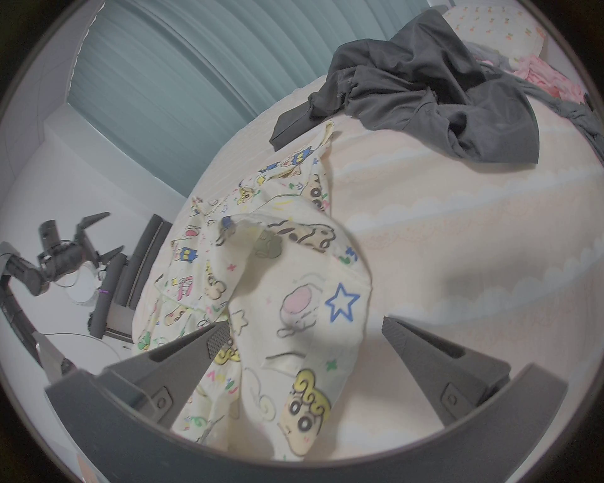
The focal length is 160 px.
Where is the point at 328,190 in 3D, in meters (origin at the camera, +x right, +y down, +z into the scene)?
(0.028, -0.054, 0.164)

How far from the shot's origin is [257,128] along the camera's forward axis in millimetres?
648

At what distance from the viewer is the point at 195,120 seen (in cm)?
114.5

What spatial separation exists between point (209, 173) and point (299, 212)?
34.27 inches

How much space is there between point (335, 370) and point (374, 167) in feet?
0.597

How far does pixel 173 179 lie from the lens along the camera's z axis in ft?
5.747

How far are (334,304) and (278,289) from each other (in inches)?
2.23

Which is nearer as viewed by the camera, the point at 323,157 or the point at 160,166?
the point at 323,157

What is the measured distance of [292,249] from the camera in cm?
16.3

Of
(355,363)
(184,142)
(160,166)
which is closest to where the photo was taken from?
(355,363)

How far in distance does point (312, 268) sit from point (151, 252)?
2.344 meters

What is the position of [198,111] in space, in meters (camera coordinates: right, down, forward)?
(-0.941, -1.185, 1.072)

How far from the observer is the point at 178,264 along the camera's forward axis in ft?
0.964

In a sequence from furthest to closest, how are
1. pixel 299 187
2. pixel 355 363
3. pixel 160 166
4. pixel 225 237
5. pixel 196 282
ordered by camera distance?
pixel 160 166
pixel 196 282
pixel 299 187
pixel 225 237
pixel 355 363

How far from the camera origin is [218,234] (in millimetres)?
148

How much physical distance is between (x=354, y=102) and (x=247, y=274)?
0.278 m

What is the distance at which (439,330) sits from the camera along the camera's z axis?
70mm

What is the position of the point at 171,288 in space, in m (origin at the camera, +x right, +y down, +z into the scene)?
(-0.265, 0.096, 0.271)

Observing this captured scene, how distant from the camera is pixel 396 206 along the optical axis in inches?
4.80

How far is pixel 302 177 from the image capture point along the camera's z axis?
198 millimetres

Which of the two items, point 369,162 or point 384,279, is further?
point 369,162

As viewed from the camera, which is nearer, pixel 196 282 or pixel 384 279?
pixel 384 279

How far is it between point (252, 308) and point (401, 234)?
147 millimetres
